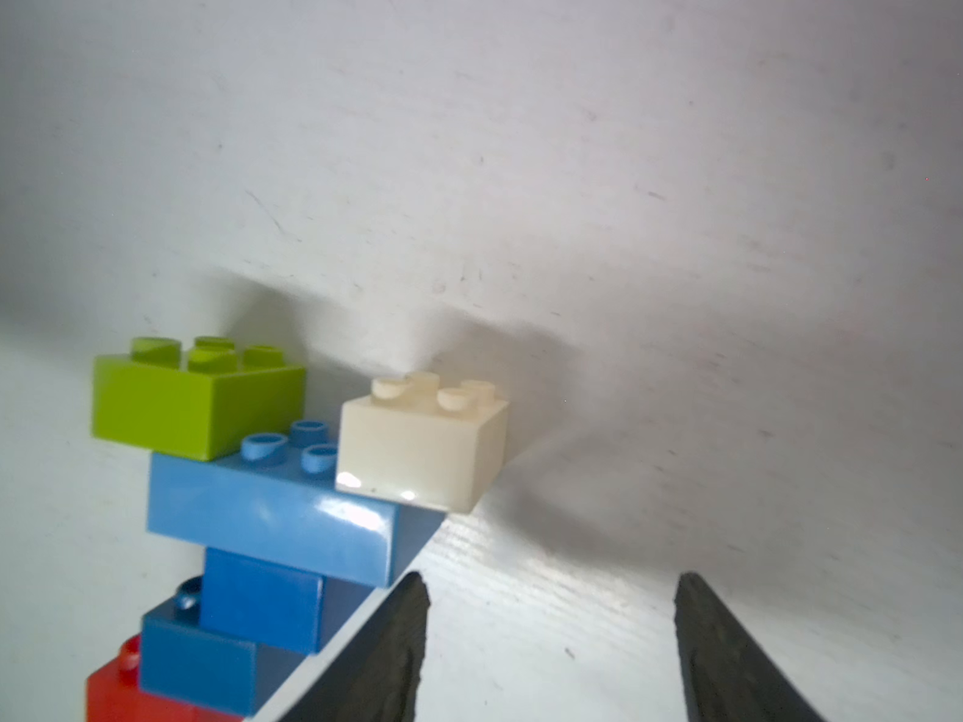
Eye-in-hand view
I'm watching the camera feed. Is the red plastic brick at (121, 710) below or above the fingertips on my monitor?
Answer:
below
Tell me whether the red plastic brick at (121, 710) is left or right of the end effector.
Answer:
left
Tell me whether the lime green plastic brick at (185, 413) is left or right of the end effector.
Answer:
left
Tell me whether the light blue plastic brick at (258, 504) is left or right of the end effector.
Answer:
left
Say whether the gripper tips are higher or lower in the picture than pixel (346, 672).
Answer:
higher
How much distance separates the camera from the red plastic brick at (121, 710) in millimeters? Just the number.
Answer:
108
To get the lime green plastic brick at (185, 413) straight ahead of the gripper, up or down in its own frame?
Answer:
up
